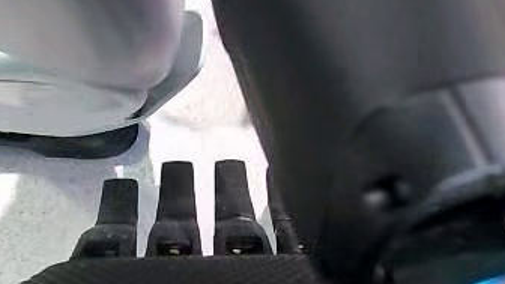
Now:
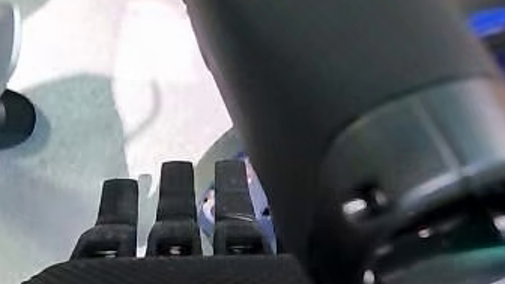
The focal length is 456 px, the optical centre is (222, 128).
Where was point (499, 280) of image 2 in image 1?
on the gripper
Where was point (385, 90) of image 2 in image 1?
on the gripper
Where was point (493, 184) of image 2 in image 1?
on the gripper
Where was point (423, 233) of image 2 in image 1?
on the gripper
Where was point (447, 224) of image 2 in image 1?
on the gripper
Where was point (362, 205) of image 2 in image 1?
on the gripper
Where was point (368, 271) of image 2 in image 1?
on the gripper
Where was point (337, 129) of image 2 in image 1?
on the gripper
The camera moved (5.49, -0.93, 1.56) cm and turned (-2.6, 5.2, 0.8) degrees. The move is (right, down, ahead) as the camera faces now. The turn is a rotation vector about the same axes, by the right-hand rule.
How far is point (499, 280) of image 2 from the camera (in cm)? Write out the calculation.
Same point in image 1: it moves with the camera, so can't triangulate
Estimated depth ≈ 5.1 cm
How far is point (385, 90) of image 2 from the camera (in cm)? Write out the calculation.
Same point in image 1: it moves with the camera, so can't triangulate
Estimated depth ≈ 4.8 cm
